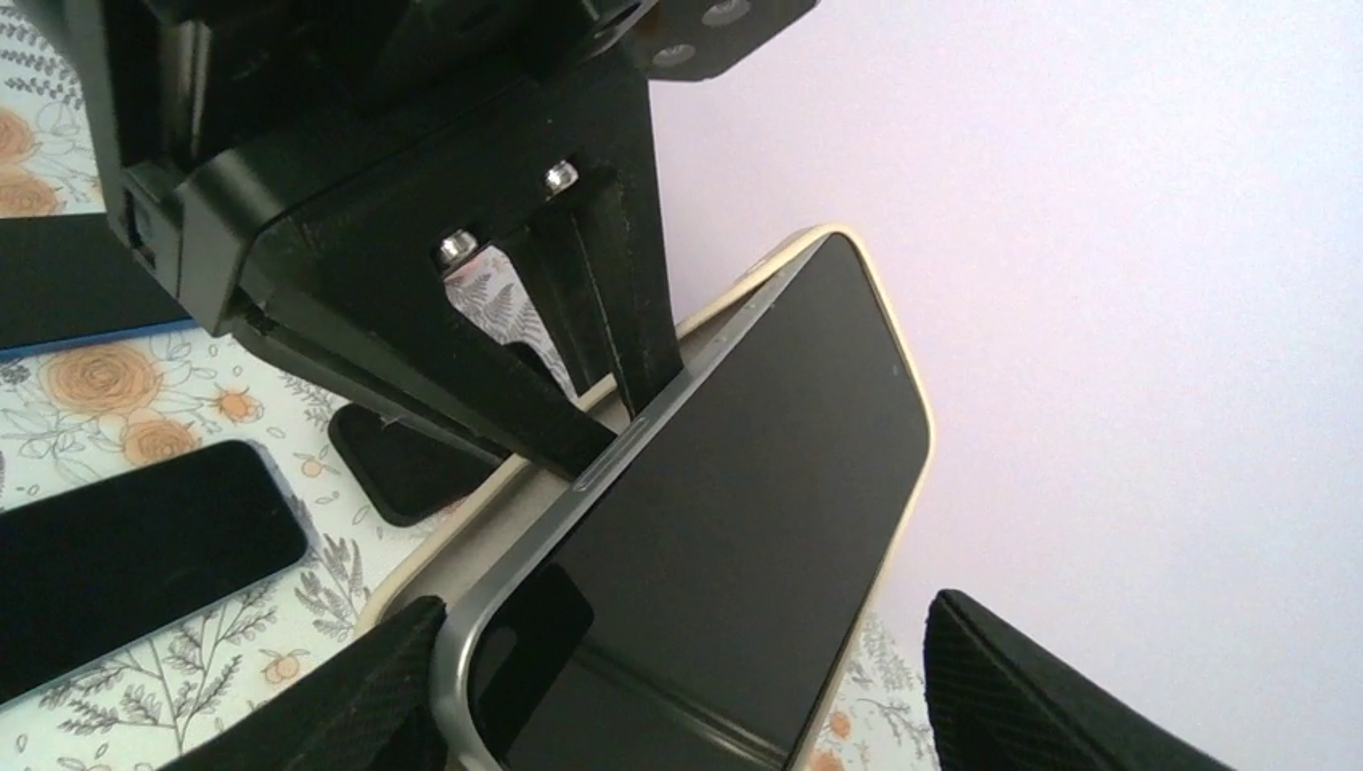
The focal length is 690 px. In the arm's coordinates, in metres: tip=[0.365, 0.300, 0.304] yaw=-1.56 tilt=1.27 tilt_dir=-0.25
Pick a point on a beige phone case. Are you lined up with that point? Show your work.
Beige phone case: pixel (494, 514)
Where the gripper would land if lowered vertically: (628, 671)
Offset right in the image ≈ -0.023 m
Offset up in the image ≈ 0.024 m
Image right, in the arm's axes = (cos(yaw), sin(yaw)) = (cos(-1.56), sin(-1.56)) = (0.011, -1.000)
Image up, in the arm's axes = (-sin(yaw), cos(yaw)) = (1.000, 0.011)
Move = offset right × image right + offset up × image up = -0.023 × (0.011, -1.000) + 0.024 × (1.000, 0.011) = (0.024, 0.023) m
New position = tip + move = (0.365, 0.300) + (0.024, 0.023) = (0.389, 0.323) m
Distance to move = √(0.024² + 0.023²) = 0.033 m
Lined up (within 0.02 m)? 0.033 ≥ 0.02, so no
